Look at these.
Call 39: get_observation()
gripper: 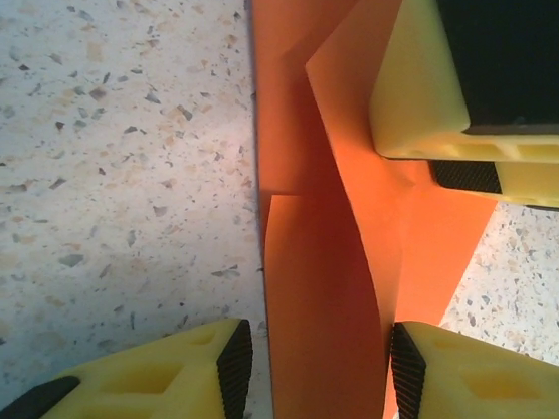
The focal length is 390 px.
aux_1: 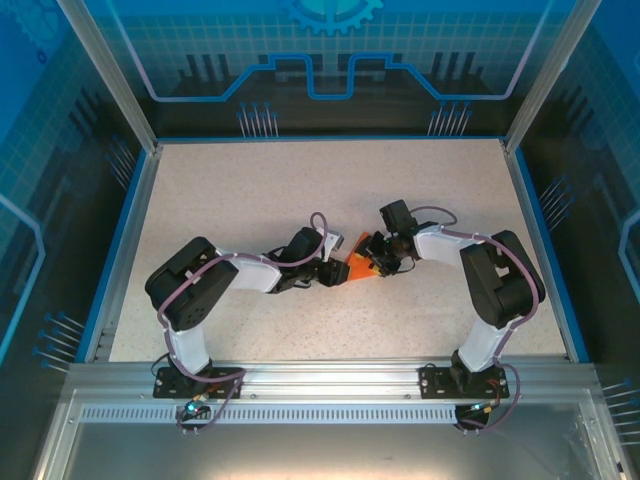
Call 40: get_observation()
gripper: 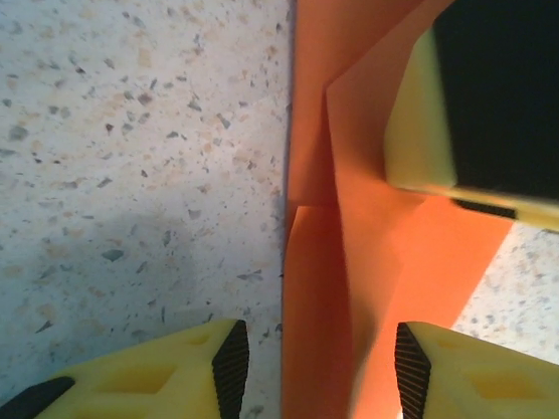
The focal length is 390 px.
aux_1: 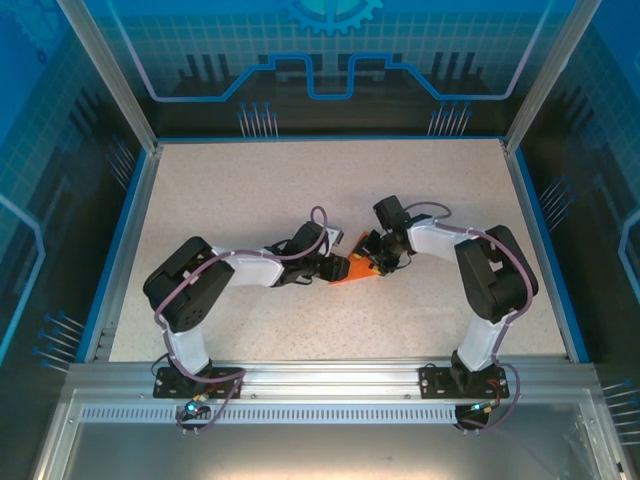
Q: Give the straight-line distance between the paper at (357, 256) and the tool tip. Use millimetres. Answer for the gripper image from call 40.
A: About 32 millimeters.
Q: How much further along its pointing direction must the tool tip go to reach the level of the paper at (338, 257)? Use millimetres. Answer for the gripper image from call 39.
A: About 24 millimeters.
